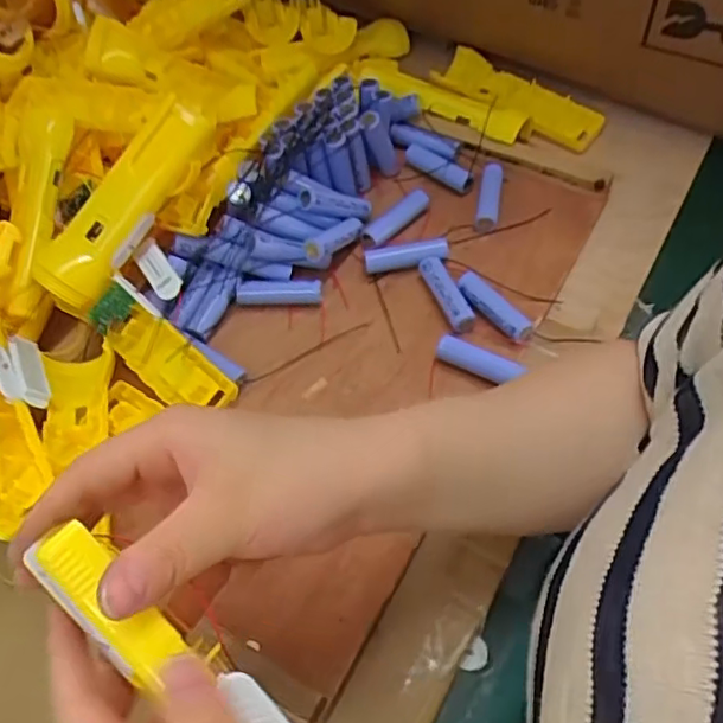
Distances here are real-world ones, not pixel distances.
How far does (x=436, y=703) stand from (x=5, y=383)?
32.8cm

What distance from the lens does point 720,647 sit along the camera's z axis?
0.206 meters

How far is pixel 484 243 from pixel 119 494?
15.06 inches

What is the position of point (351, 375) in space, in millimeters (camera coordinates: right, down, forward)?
(-7, 10, 510)

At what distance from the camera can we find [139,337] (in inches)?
19.92

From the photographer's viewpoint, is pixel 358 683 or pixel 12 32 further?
pixel 12 32

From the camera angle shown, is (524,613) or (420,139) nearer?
(524,613)

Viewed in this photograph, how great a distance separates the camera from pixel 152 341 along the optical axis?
502mm

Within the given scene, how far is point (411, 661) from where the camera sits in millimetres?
419

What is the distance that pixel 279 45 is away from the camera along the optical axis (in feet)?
2.207

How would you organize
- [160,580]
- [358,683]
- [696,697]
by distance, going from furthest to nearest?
[358,683], [160,580], [696,697]

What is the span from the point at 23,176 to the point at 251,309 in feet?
0.658

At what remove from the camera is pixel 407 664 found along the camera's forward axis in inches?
16.46

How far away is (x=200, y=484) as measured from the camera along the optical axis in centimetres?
26.6

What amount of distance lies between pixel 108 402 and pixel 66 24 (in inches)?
13.72

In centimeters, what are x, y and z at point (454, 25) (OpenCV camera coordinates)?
(8.9, -32.1, 68.0)

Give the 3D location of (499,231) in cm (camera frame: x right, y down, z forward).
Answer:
(11.3, -10.6, 58.2)

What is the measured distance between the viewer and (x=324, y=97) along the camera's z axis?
1.926 ft

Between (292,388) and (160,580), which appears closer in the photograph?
(160,580)

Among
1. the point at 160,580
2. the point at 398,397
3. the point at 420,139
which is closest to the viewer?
the point at 160,580

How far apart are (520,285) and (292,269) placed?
176mm

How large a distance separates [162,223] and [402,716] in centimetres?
38.4

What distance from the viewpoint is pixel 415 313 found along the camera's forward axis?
0.537m
